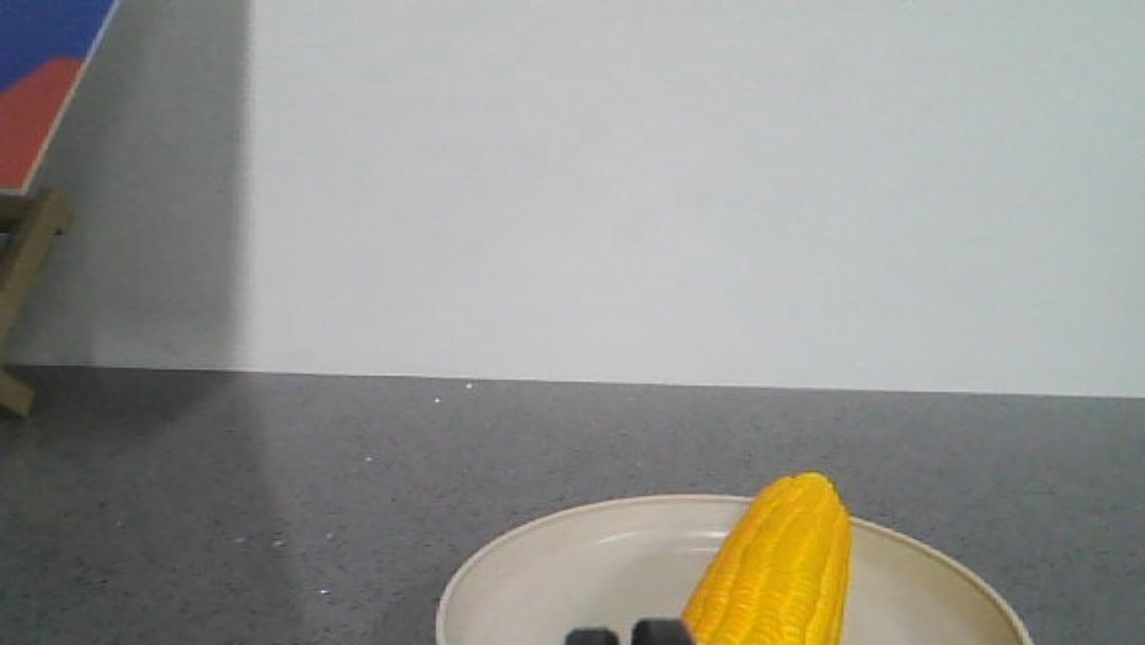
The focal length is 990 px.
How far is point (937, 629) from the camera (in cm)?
35.3
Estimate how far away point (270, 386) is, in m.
0.614
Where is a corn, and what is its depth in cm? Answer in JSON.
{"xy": [766, 607], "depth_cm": 29.4}
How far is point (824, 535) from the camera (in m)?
0.347
